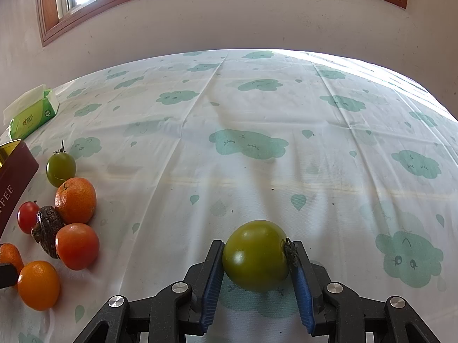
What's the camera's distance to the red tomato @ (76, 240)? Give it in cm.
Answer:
That's 10.0 centimeters.
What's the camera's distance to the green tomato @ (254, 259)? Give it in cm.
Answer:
That's 9.6 centimeters.
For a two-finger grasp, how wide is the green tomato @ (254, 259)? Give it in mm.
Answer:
Looks like 31 millimeters.
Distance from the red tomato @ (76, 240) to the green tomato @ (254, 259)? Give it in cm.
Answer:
I get 11.4 centimeters.
